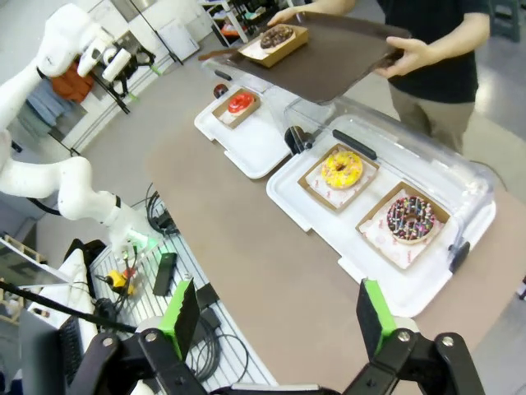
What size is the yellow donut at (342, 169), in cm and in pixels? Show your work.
Real span ≈ 9.3 cm
Edges: (321, 170), (362, 170)
Apparent span = 362 − 321 = 41 px
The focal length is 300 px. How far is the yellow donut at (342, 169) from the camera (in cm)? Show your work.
Distance from the camera = focal length × real span / apparent span = 300 × 9.3 / 41 = 68.0 cm
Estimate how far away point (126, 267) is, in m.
1.012
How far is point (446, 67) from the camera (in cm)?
67.4
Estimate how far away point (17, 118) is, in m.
2.757
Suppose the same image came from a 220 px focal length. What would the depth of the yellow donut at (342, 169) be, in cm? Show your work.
Distance from the camera = focal length × real span / apparent span = 220 × 9.3 / 41 = 49.9 cm
